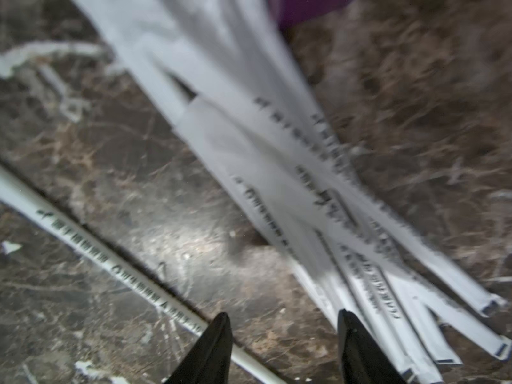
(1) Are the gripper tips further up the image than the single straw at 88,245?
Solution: no
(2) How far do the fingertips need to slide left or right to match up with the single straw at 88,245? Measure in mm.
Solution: left by 98
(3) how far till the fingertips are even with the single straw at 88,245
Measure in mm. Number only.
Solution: 23
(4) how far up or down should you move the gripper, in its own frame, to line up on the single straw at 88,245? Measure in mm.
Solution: up by 20
